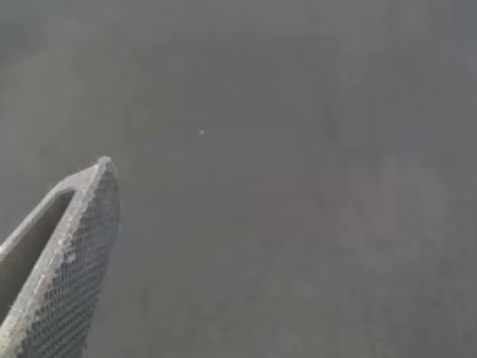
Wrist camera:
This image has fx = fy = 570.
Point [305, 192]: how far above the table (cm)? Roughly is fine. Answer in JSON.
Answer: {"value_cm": 0}
